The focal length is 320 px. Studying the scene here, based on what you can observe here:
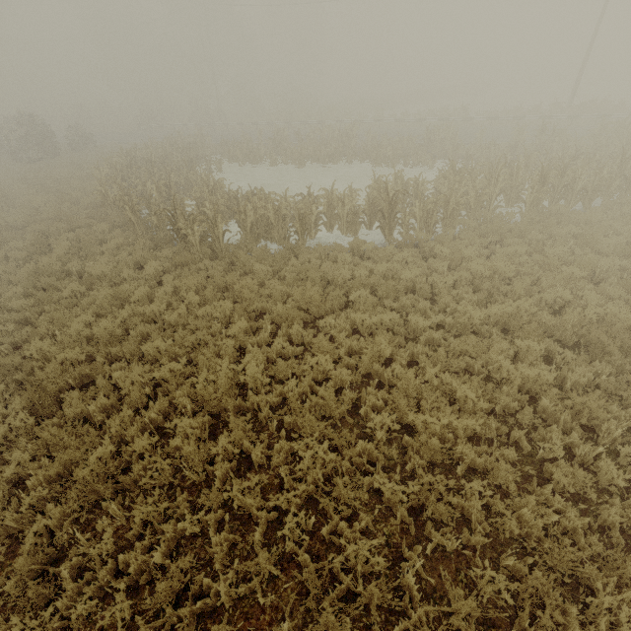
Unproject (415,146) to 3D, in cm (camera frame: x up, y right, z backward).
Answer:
(1118, 662, -2086)

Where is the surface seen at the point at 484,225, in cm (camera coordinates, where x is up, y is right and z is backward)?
(306, 573, -1070)

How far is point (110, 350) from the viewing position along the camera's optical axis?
717 centimetres

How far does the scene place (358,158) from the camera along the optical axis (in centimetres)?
2319

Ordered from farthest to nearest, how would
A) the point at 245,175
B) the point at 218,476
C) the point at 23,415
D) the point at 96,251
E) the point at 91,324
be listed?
the point at 245,175 → the point at 96,251 → the point at 91,324 → the point at 23,415 → the point at 218,476

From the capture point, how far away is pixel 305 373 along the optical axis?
6.21 metres

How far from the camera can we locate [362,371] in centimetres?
636

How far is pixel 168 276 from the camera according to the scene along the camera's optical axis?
32.4 ft

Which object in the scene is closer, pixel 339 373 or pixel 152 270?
pixel 339 373

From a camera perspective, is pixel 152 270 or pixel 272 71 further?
pixel 272 71

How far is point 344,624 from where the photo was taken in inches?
138

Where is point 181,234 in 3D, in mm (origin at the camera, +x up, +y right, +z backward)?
(2729, -4482, -10586)

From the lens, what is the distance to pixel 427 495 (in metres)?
4.39

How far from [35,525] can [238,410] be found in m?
3.03

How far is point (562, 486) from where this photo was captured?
14.4 feet

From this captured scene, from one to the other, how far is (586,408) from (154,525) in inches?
263

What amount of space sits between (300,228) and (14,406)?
27.1 feet

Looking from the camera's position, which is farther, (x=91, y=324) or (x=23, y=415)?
(x=91, y=324)

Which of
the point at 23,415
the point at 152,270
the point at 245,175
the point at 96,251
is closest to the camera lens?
the point at 23,415

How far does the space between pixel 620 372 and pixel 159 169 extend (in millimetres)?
22468

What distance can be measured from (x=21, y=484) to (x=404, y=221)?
11656 mm

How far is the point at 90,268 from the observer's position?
33.1ft
